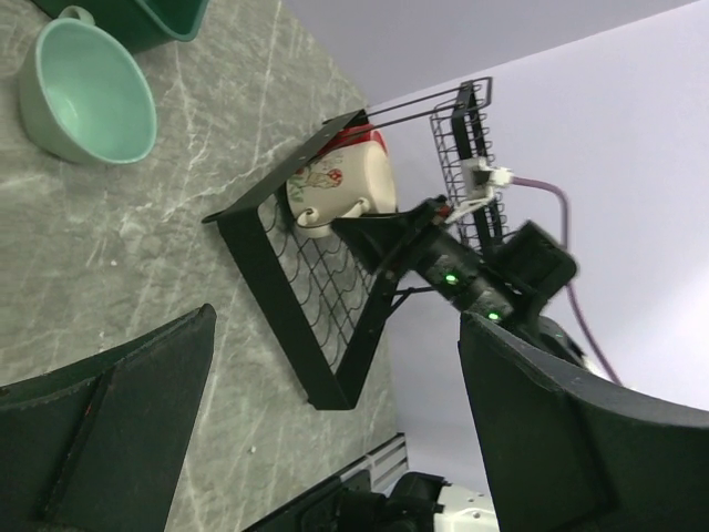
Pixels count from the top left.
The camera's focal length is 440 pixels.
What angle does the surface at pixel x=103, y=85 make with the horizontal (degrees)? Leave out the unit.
70
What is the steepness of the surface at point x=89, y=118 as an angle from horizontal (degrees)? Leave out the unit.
61
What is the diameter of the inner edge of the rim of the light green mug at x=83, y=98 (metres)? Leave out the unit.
0.082
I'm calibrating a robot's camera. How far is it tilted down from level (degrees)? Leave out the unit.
25
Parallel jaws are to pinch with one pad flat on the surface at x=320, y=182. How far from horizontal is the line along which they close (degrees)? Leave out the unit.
1
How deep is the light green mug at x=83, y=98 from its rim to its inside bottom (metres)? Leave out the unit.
0.057
